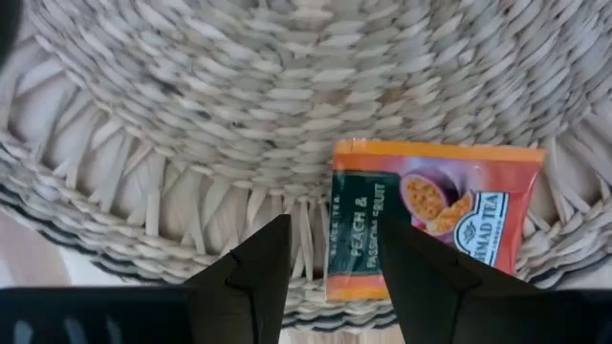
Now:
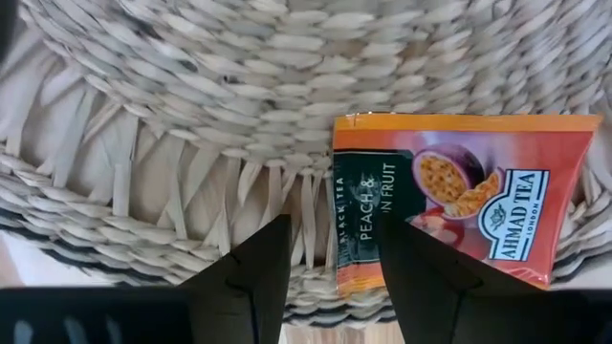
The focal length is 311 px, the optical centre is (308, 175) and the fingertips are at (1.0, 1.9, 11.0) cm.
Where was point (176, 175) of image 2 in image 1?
[196, 202]
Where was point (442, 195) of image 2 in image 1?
[424, 213]
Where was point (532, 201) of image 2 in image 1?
[496, 218]
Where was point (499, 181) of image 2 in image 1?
[470, 200]
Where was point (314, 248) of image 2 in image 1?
[312, 263]
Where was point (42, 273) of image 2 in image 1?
[89, 280]
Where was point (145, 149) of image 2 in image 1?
[171, 182]
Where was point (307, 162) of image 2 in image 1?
[303, 191]
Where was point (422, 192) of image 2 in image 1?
[408, 210]
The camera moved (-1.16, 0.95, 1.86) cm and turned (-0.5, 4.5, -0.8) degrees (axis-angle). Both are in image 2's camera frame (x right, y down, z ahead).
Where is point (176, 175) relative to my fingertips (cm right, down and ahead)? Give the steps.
Match in image 1: (196, 202)
Lens distortion: small
Corrected for the turn = (196, 202) rotated by (0.5, -4.5, 0.8) degrees = (167, 198)
Parallax in y = 198 - 175 = 23 px
Pixels from centre = 198 - 175 = 23 px
Depth = (focal length * move down - pixels from centre * move ahead) / parallax = (311 * 0.95 - 23 * 1.86) / 23 = (295.45 - 42.78) / 23 = 252.67 / 23 = 11.0 cm
Right of the camera = (x - centre x) * depth / focal length = (176 - 308) * 11.0 / 311 = -4.7 cm
Down from the camera = (y - centre y) * depth / focal length = (175 - 175) * 11.0 / 311 = 0.0 cm
Offset = (right, down, depth) - fingertips = (-4.7, 0.0, 11.0) - (1.0, 1.9, 11.0) = (-5.7, -1.9, 0.0) cm
Between the fingers? no
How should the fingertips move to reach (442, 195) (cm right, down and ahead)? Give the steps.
Match in image 1: (424, 213)
Lens distortion: small
Corrected for the turn = (424, 213) rotated by (0.5, -4.5, 0.8) degrees = (396, 211)
Parallax in x = 396 - 442 = -46 px
Pixels from centre = 396 - 308 = 88 px
Depth = (focal length * move right - pixels from centre * move ahead) / parallax = (311 * (-1.16) - 88 * 1.86) / (-46) = (-360.76 - 163.68) / (-46) = -524.44 / (-46) = 11.4 cm
Right of the camera = (x - centre x) * depth / focal length = (442 - 308) * 11.4 / 311 = 4.9 cm
Down from the camera = (y - centre y) * depth / focal length = (195 - 175) * 11.4 / 311 = 0.7 cm
Offset = (right, down, depth) - fingertips = (4.9, 0.7, 11.4) - (1.0, 1.9, 11.0) = (3.9, -1.2, 0.4) cm
Between the fingers? maybe
